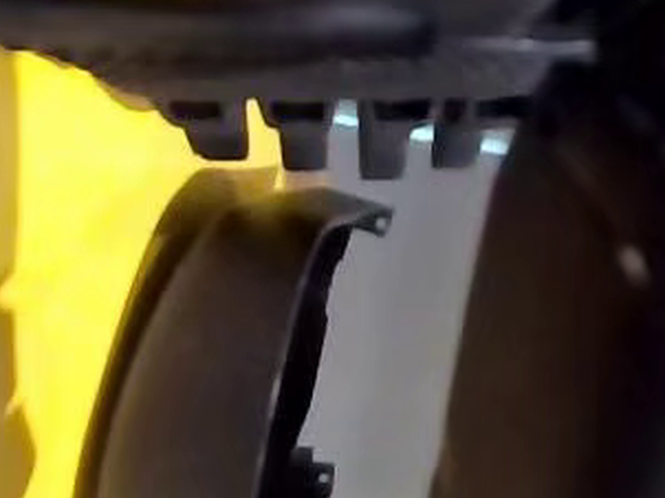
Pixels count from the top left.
Query: Quick one: the point at (635, 327) or the point at (144, 269), which is farther out from the camera?
Result: The point at (144, 269).
Query: I want to know how far the point at (190, 58) is from the point at (635, 327).
Result: 4.7 centimeters.
Query: Could you tell me how far apart the point at (611, 492) and the housing at pixel (201, 474) really are?
Result: 13.3 centimeters.
Query: Camera distance of the housing at pixel (201, 474)?
Result: 16.5 centimeters.
Query: Identify the one closer to the camera: the point at (611, 492) or the point at (267, 100).
Result: The point at (611, 492).
Query: State how much farther from the camera the point at (188, 261) is than the point at (190, 58).
Result: 10.9 centimeters.
Query: For this image, determine the depth of the point at (159, 327).
Result: 16.9 centimeters.
